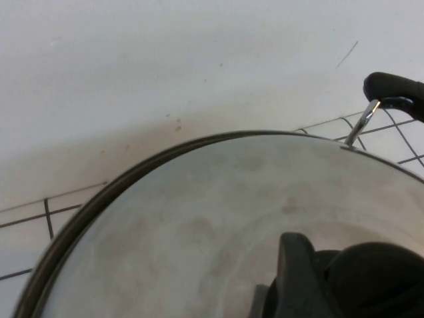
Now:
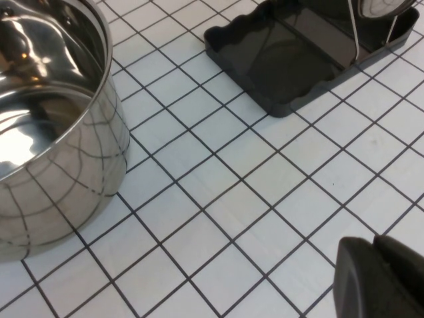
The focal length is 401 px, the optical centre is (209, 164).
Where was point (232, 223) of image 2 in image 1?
out of view
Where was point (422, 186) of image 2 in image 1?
out of view
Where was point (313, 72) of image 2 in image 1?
out of view
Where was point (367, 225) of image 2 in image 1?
out of view
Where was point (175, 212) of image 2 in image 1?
out of view
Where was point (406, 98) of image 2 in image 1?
out of view
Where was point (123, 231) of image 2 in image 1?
out of view
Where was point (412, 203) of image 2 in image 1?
out of view
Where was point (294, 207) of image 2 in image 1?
out of view
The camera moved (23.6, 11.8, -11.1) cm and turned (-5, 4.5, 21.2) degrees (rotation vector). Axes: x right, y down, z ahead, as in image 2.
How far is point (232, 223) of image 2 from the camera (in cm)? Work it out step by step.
Match in image 1: out of view, so can't triangulate
Estimated depth ~ 36.1 cm
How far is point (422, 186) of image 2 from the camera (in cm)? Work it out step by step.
Match in image 1: out of view, so can't triangulate
Estimated depth ~ 37.1 cm
